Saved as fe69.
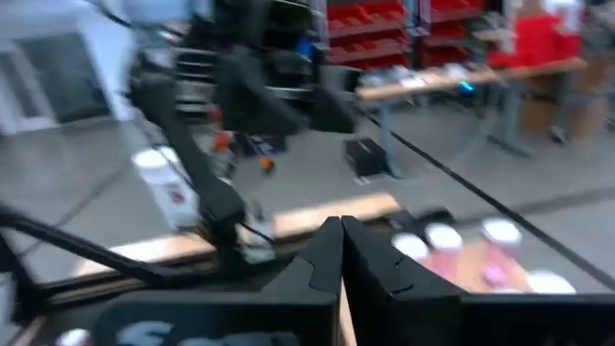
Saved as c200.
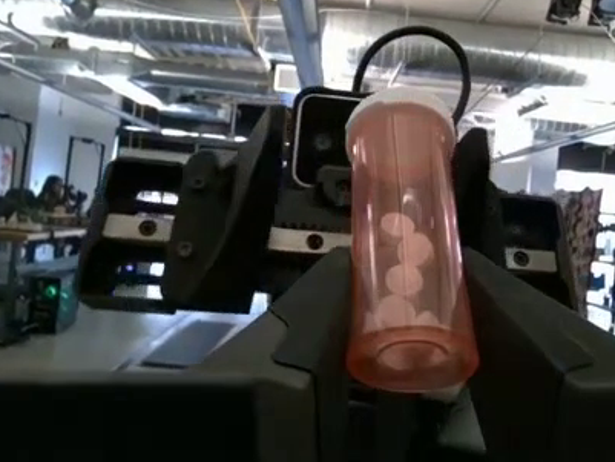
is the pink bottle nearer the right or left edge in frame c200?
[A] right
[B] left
A
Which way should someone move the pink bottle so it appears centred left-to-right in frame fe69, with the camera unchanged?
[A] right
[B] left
B
